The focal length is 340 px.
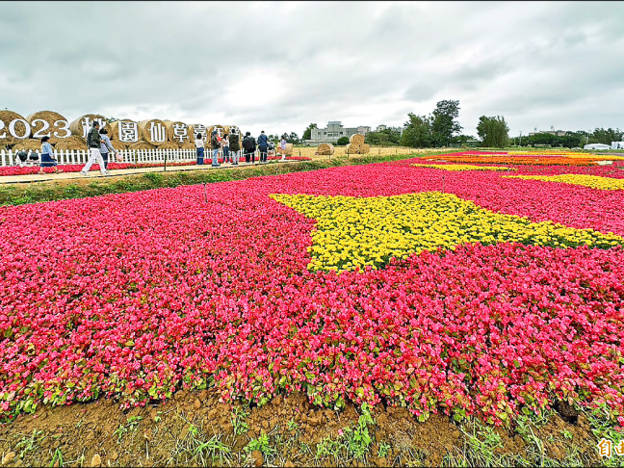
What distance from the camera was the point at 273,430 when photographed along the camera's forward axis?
2.56 metres

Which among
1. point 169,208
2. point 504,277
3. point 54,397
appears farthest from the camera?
point 169,208

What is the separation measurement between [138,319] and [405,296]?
300cm

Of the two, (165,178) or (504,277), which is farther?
(165,178)

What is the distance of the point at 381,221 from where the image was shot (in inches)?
286

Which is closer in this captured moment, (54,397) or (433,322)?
(54,397)

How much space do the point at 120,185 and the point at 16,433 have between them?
9468mm

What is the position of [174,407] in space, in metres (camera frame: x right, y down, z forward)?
(-1.11, 1.41, 2.74)

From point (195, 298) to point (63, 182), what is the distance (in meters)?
8.22

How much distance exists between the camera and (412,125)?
65573 mm

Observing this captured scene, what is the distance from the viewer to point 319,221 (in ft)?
23.9

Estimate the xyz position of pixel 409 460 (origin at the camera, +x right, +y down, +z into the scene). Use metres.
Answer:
(0.66, 1.54, 2.37)

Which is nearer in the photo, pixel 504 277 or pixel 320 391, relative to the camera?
pixel 320 391

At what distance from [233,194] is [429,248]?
6.05 meters

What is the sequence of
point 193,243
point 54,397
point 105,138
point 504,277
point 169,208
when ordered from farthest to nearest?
1. point 105,138
2. point 169,208
3. point 193,243
4. point 504,277
5. point 54,397

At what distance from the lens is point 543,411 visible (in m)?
2.77

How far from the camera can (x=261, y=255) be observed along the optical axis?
213 inches

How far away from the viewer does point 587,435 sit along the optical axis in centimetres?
259

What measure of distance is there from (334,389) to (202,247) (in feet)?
11.7

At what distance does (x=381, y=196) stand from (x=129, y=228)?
269 inches

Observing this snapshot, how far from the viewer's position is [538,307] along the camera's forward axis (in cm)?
396

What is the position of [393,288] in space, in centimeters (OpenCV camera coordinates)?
(102, 69, 440)

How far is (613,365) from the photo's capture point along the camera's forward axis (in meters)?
3.07
